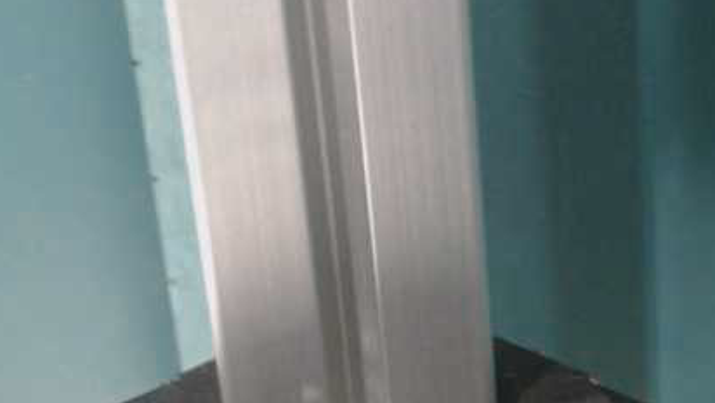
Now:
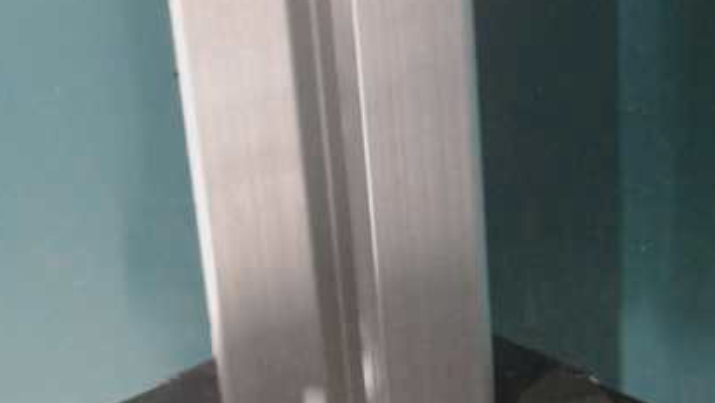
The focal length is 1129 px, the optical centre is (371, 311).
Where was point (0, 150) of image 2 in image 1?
[11, 151]
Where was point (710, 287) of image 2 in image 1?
[624, 265]
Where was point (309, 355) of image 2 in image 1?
moved
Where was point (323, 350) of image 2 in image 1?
moved
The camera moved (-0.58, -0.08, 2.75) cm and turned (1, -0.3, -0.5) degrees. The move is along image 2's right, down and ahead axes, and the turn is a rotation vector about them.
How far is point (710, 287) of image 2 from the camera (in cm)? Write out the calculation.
Match in image 1: (624, 265)
Lens distortion: small
Corrected for the turn = (624, 265) rotated by (-1, 0.3, 0.5) degrees = (630, 287)
Shift in x = 630 − 710 = -80 px
Pixels from centre = 630 − 371 = 259 px
Depth = (focal length × move right − pixels from centre × move ahead) / shift = (1129 × (-0.58) − 259 × 2.75) / (-80) = (-654.82 − 712.25) / (-80) = -1367.07 / (-80) = 17.1 cm
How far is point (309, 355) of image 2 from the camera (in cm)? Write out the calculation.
Match in image 1: it moved, so can't triangulate
Depth ≈ 11.2 cm
